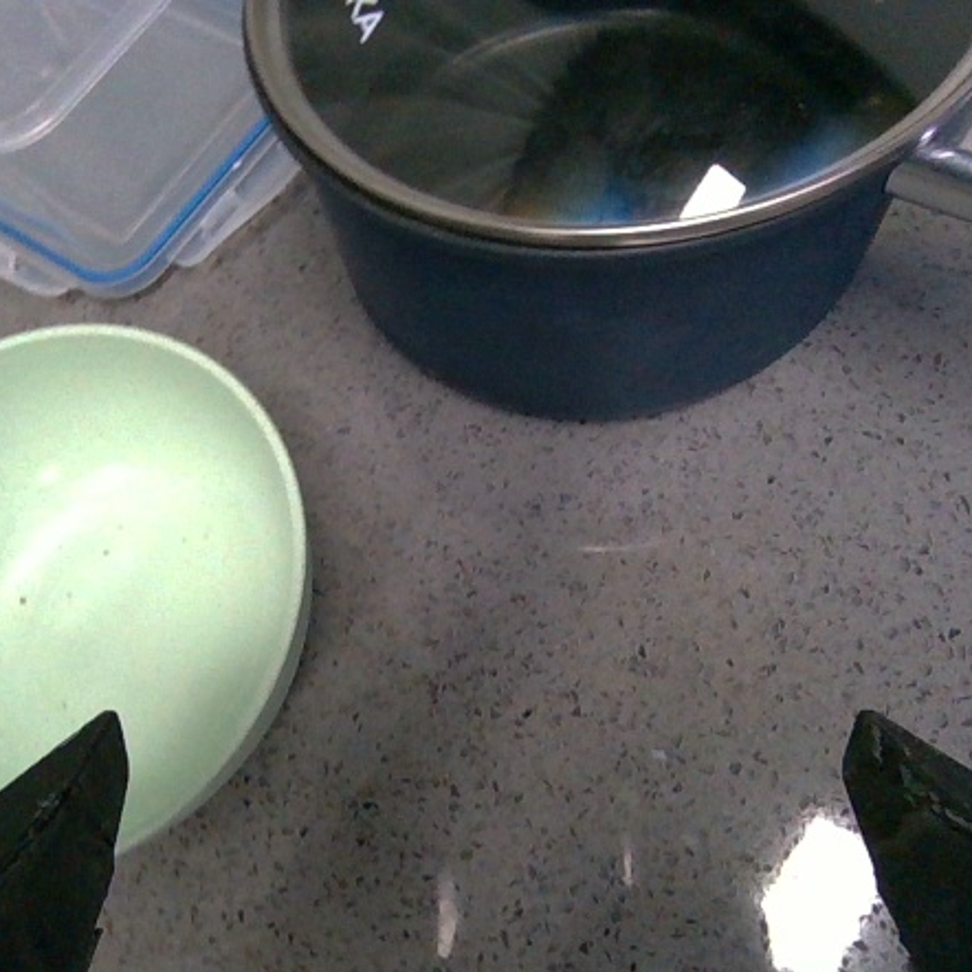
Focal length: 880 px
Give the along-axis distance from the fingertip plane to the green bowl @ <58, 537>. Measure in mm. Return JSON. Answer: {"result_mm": 147}
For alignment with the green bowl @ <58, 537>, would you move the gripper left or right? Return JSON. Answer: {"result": "left"}
